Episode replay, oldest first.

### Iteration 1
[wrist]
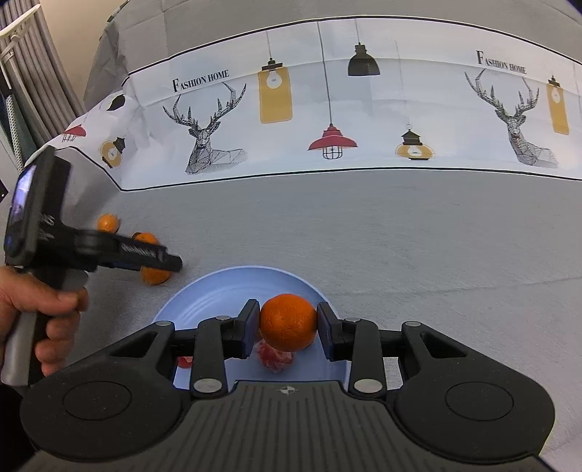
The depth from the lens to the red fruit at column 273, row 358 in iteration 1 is 213 mm.

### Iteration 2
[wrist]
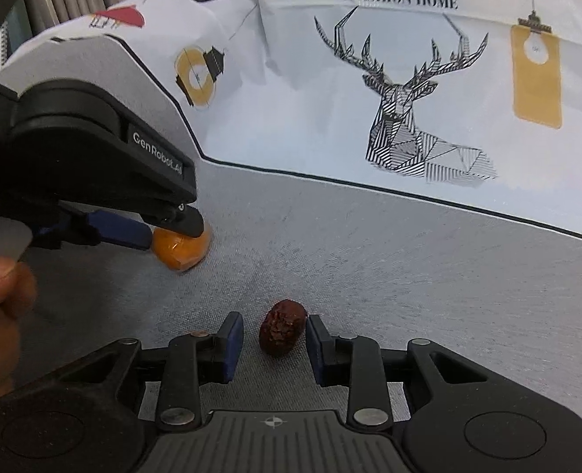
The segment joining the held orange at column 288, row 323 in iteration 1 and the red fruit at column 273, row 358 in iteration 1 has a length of 100 mm.
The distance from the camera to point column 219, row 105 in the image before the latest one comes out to 486 mm.
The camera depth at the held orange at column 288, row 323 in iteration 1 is 131 mm.
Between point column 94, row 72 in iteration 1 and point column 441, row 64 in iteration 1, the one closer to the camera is point column 441, row 64 in iteration 1.
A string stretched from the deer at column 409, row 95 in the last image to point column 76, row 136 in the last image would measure 310 mm.
